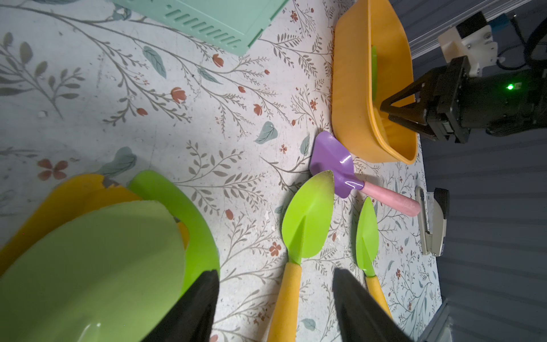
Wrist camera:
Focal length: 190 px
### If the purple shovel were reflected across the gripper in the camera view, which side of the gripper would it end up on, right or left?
Left

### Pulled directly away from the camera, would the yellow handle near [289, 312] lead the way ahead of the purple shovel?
No

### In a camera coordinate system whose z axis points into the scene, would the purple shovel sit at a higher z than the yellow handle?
Yes

